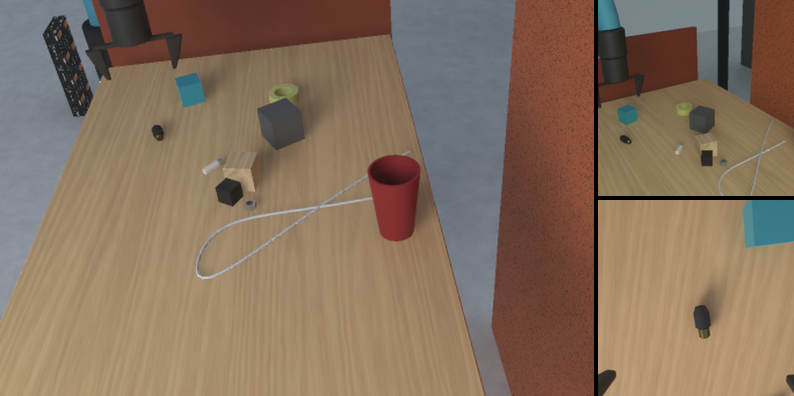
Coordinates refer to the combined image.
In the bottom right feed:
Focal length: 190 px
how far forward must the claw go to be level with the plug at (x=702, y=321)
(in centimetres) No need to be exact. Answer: Around 10 centimetres.
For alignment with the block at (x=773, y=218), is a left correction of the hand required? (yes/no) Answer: No.
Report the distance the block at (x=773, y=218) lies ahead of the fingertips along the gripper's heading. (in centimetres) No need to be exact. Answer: Around 7 centimetres.
